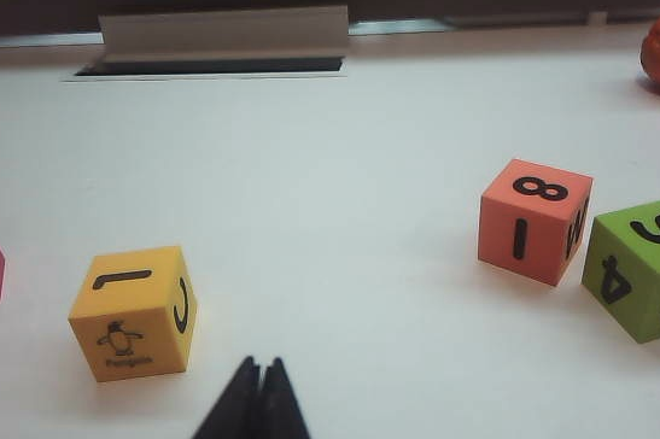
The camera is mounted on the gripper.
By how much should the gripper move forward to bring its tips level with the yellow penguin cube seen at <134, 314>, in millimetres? 137mm
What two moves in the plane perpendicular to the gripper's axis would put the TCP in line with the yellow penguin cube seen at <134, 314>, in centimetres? left by 8.7cm and down by 13.0cm
